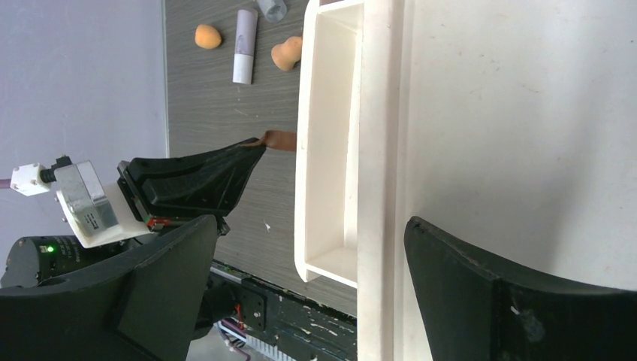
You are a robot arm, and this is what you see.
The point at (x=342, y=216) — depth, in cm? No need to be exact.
It's roughly 36 cm from the lens.
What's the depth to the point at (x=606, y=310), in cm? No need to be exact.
Roughly 5 cm from the viewpoint.
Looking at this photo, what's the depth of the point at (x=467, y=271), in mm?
90 mm, roughly.
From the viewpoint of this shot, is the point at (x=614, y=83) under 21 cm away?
yep
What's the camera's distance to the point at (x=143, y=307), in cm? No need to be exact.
It's 9 cm away.
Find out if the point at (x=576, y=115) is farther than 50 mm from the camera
yep
